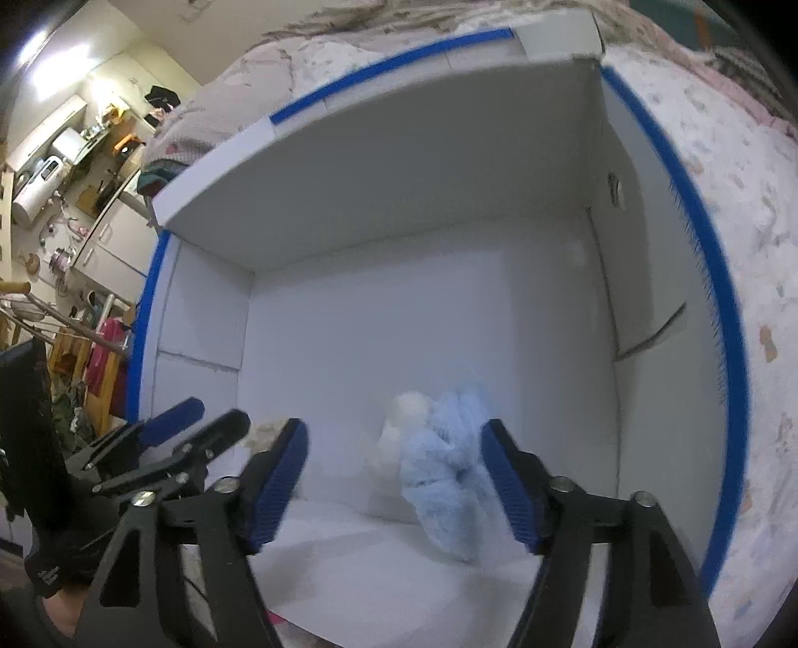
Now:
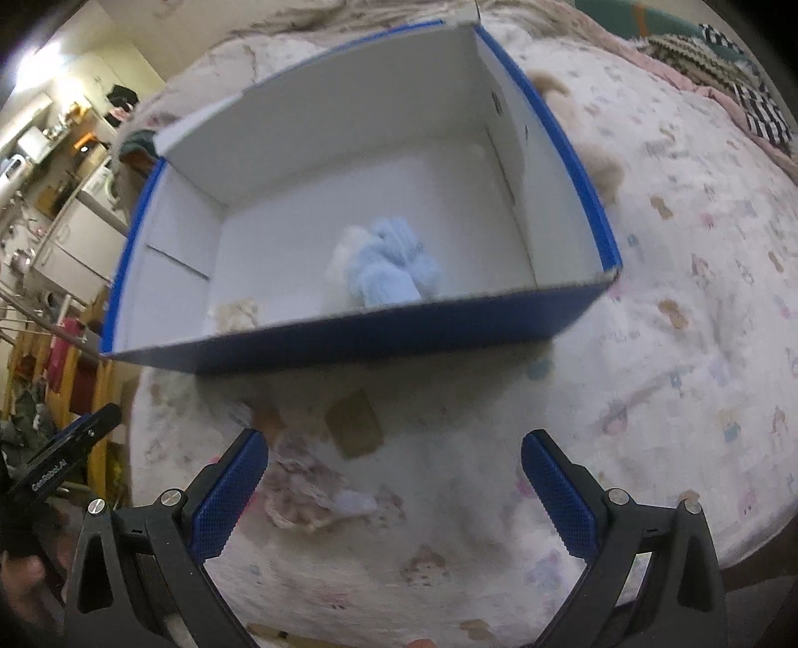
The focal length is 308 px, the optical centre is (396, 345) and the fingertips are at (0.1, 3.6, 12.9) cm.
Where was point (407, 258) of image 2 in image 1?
[474, 461]
